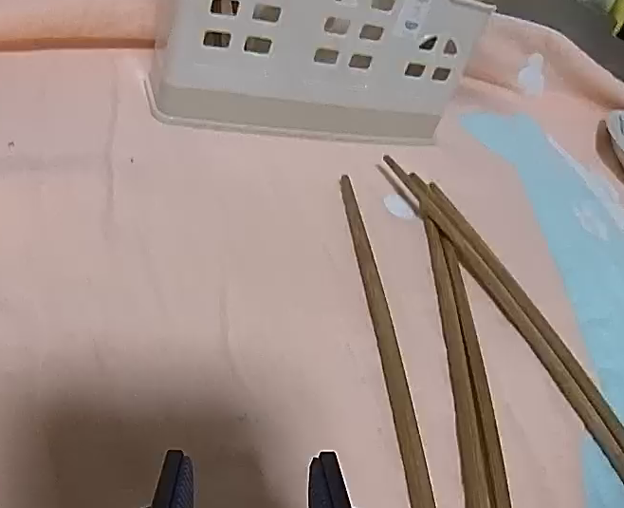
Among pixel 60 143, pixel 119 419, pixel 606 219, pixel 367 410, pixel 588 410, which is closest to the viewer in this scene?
pixel 119 419

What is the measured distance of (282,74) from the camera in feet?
1.031

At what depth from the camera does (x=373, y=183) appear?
32.9 cm

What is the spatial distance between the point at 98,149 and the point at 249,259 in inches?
3.96

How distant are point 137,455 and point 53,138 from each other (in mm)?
178

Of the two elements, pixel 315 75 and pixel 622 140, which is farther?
pixel 622 140

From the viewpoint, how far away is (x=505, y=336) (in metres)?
0.266

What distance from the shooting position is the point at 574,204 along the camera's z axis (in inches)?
15.94

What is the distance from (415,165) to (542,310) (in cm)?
12.3

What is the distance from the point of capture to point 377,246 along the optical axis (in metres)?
0.287

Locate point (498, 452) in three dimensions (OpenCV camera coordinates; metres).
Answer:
(0.074, 0.074, 0.209)

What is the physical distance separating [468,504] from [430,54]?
0.255m

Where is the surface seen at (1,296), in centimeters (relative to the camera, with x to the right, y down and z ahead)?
(-11.4, 1.4, 19.4)

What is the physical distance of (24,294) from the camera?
19.9 cm

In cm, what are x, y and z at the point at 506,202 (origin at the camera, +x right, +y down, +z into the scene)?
(12.8, -3.5, 36.9)

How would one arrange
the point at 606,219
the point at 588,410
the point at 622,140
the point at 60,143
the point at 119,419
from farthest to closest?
the point at 622,140 > the point at 606,219 > the point at 60,143 > the point at 588,410 > the point at 119,419

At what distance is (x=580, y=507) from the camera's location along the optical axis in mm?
206

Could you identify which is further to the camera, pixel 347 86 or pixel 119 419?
pixel 347 86

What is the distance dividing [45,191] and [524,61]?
447 mm

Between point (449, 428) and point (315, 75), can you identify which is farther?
point (315, 75)

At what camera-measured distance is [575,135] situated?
1.684 ft

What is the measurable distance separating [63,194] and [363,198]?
0.155 m

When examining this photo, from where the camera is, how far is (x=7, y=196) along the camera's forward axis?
9.12 inches
